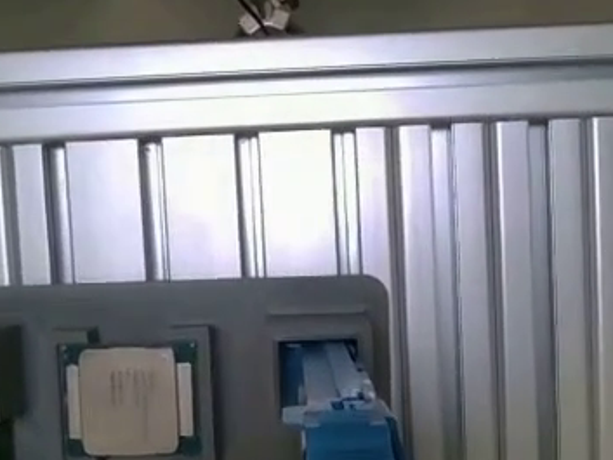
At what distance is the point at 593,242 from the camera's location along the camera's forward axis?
279 mm

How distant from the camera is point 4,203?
283 mm

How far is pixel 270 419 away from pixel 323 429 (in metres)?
0.154

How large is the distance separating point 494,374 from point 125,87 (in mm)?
191

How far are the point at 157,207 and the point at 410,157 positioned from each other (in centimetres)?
10.6

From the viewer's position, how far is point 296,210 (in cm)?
28.1

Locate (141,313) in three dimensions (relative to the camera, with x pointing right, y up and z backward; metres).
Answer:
(-0.066, -0.033, -0.273)

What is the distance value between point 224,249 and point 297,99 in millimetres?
67

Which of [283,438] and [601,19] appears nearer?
[283,438]

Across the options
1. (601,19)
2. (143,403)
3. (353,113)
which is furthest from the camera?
(601,19)

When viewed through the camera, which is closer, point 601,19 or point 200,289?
point 200,289

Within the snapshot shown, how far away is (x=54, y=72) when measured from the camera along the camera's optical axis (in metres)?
0.282

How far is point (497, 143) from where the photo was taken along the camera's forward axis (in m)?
0.281

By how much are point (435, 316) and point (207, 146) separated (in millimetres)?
116

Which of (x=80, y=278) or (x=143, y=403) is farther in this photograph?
(x=80, y=278)

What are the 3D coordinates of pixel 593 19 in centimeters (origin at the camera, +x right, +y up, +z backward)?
(45.1, 33.0, -108.1)

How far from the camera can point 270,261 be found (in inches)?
11.03

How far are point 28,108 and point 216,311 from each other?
0.369ft

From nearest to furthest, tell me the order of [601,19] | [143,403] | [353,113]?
[143,403], [353,113], [601,19]

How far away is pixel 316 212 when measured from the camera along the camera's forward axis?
281 millimetres

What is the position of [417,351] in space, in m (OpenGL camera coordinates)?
(0.046, -0.050, -0.278)

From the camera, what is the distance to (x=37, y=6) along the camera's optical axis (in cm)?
111.6

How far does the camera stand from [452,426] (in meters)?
0.277
